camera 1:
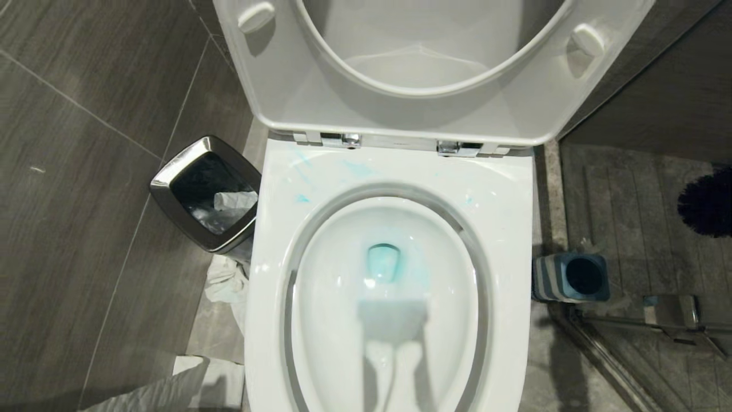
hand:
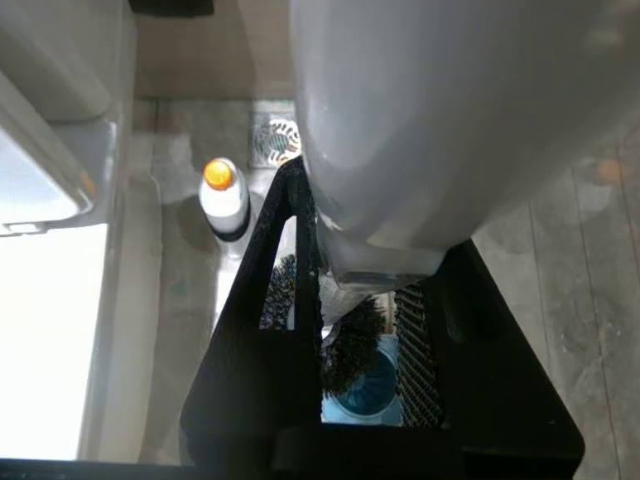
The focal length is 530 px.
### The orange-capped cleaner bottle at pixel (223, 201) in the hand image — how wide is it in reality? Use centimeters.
5.9cm

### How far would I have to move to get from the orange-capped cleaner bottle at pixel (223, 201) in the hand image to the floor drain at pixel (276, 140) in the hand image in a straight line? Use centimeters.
31.3cm

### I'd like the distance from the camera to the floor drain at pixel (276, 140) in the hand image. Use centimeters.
91.9cm

